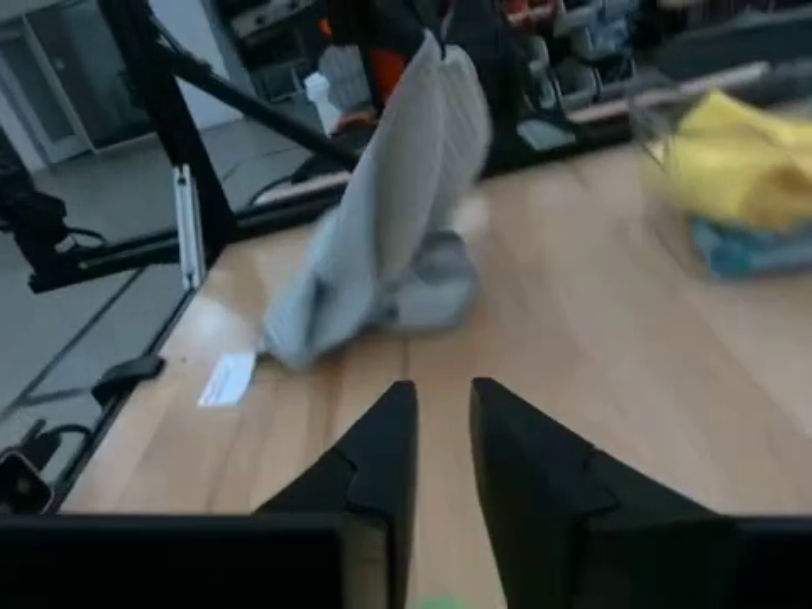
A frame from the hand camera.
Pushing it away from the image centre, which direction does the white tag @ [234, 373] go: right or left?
left
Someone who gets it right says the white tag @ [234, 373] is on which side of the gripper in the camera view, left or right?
left
